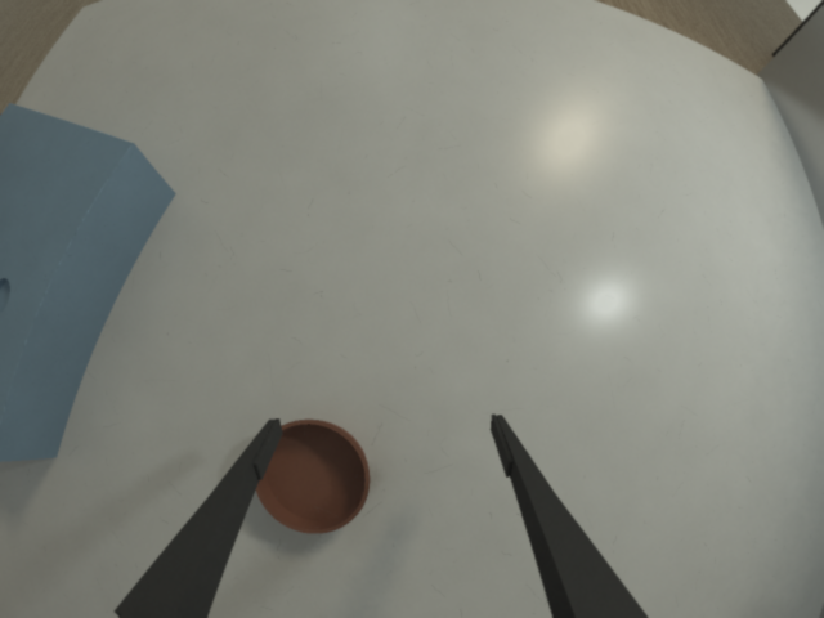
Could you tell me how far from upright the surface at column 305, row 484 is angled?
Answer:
90°
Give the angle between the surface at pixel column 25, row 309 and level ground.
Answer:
0°
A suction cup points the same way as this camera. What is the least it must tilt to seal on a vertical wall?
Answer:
75°
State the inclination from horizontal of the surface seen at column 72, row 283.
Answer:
90°
